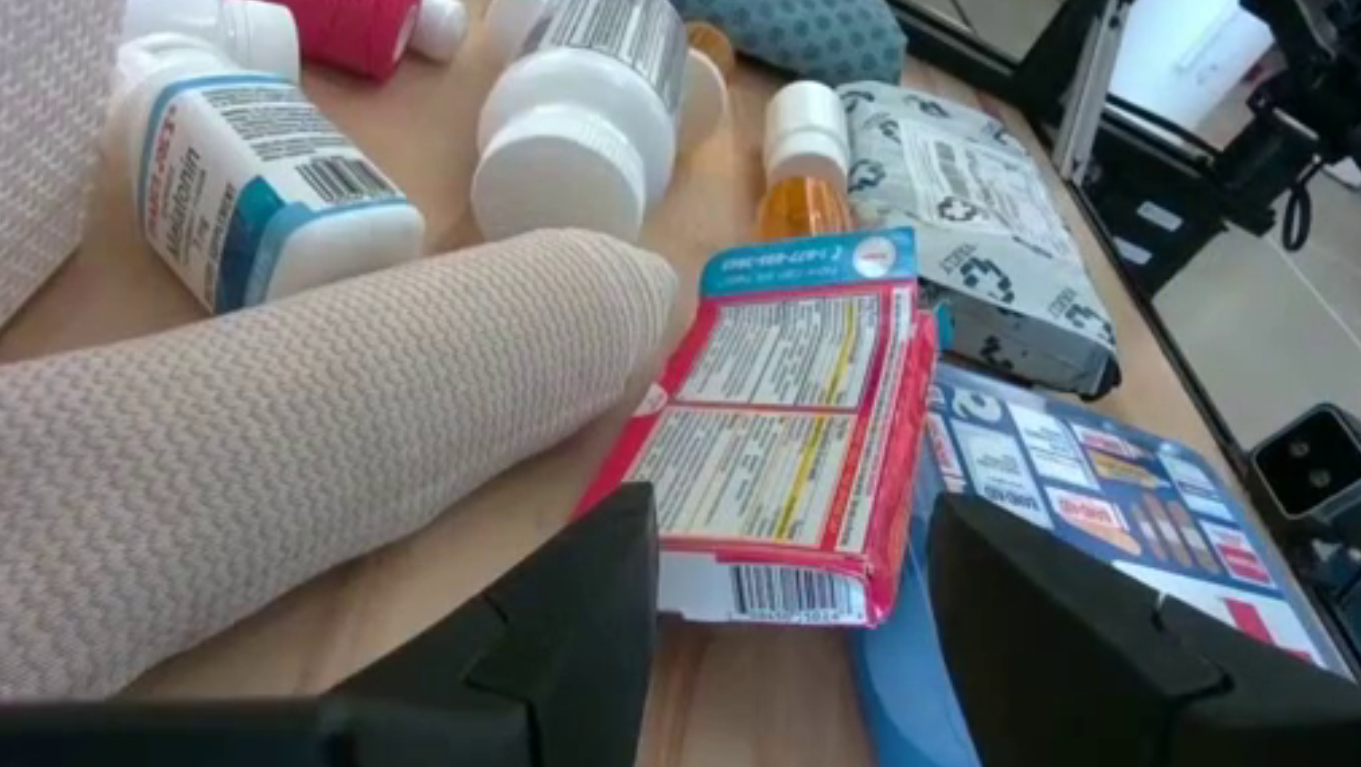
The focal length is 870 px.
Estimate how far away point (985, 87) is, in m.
0.768
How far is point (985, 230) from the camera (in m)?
0.373
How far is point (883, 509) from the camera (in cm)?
17.6
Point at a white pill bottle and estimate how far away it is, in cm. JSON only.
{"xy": [273, 216], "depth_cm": 18.7}
